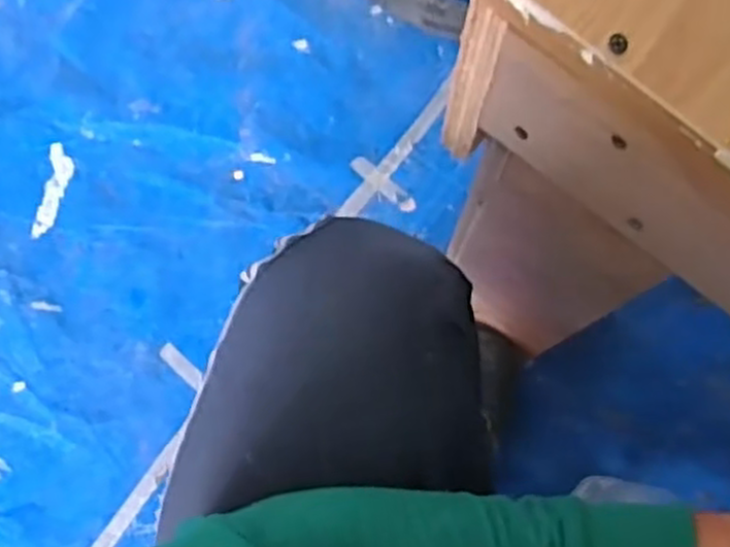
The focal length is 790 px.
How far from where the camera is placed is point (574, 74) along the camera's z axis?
0.319 metres

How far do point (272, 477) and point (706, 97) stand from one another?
256 millimetres

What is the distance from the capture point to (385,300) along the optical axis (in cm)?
38.0

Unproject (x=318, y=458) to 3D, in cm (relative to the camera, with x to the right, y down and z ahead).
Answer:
(-2.2, 9.3, 38.0)

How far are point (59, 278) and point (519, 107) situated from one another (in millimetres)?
700

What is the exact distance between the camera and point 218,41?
973mm

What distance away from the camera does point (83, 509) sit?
2.837 ft

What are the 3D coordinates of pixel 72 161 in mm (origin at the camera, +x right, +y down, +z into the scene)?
(-330, -118, 966)

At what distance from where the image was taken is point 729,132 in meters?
0.291

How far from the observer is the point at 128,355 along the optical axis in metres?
0.902

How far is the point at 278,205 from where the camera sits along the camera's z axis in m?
0.943

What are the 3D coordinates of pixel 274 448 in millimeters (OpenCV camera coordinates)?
(-44, 89, 388)

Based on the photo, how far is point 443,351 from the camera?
0.385 metres

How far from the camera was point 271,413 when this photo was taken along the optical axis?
39.0 centimetres

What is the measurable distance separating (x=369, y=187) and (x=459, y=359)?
569 mm

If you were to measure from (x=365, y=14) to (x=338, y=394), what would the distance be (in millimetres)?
715

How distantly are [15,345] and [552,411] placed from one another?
0.610 meters

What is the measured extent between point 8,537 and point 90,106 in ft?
1.627
